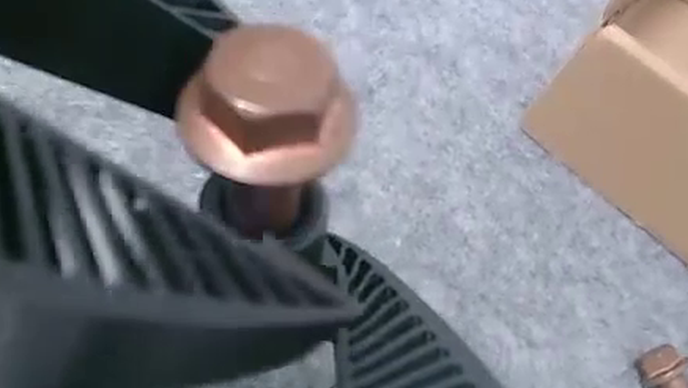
is the bolt near (265, 114) over 4 centimeters wide
Return a boolean.
False
camera to the cardboard box near (668, 109) distance pls
I need it in cm. Number only.
28.0
How far into the scene is the bolt near (265, 114), counting from the camera, in cm? Number only.
7.5
